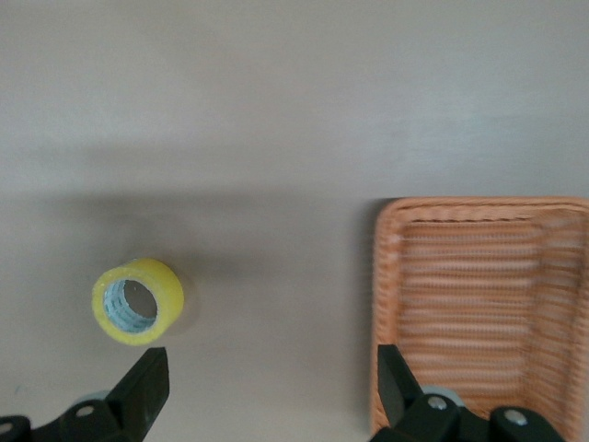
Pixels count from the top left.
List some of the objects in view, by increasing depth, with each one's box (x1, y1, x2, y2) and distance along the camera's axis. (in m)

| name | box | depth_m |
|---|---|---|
| brown wicker basket | [371, 197, 589, 442] | 0.463 |
| yellow tape roll | [92, 259, 184, 345] | 0.472 |

